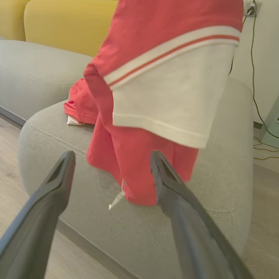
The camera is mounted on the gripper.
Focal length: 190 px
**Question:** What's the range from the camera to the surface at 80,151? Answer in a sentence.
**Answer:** It's 0.380m away.

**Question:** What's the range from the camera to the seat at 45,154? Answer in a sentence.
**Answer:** It's 0.411m away.

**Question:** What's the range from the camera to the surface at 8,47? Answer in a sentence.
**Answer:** It's 1.036m away.

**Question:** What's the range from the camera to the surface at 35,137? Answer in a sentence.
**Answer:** It's 0.426m away.

